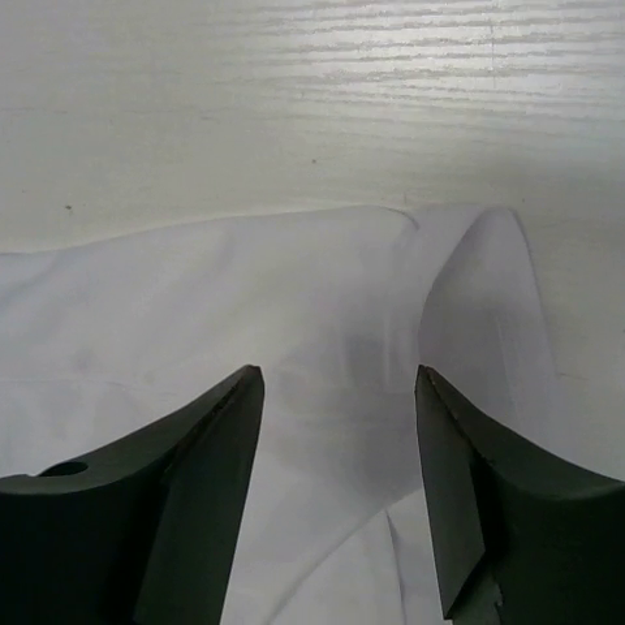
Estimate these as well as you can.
**Question:** How distant is the white cloth seen at column 74, row 345 from the gripper fingertips, in cm?
**Answer:** 16.6

